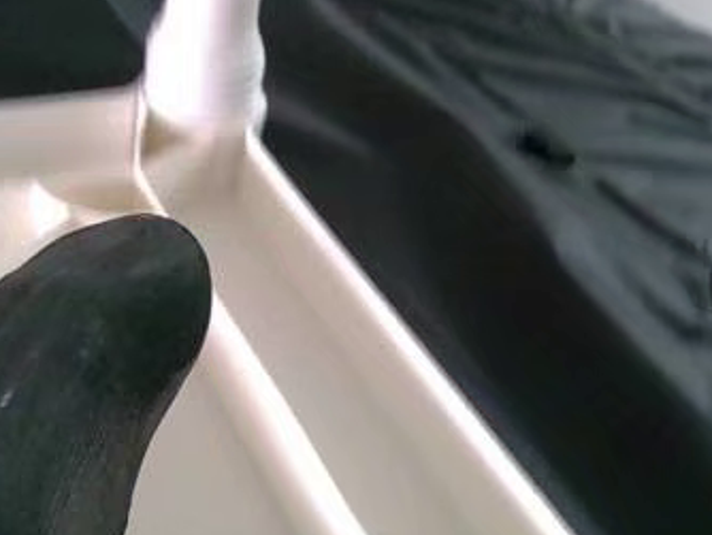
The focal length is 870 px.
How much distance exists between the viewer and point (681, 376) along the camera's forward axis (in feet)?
1.21

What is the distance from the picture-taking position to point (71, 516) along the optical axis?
6.9 cm

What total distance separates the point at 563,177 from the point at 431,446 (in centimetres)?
24.0

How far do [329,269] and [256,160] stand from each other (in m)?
0.06

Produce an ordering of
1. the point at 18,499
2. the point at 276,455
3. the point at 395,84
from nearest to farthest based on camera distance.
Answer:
1. the point at 18,499
2. the point at 276,455
3. the point at 395,84

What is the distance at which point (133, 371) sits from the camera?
79mm

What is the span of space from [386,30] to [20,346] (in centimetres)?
55.9

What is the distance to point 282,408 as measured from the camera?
0.971ft

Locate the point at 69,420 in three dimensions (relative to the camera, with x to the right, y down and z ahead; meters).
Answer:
(-0.022, 0.012, 0.069)

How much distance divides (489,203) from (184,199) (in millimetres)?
167

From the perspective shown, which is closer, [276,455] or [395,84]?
[276,455]

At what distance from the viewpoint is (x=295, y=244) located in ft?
1.14

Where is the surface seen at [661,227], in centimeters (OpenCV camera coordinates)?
(16.5, -2.2, 46.5)

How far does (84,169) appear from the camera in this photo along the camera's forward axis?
37.0cm

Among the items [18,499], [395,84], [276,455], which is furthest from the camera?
[395,84]

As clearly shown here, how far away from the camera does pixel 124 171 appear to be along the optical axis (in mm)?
372

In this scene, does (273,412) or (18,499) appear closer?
(18,499)

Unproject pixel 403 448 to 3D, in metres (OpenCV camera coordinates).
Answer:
(0.016, 0.059, 0.289)

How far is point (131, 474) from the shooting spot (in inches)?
3.28

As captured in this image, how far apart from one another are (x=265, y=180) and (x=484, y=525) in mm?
165

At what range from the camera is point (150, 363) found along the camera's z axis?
8.2 cm

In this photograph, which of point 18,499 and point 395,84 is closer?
point 18,499

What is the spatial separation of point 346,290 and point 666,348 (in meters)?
0.15
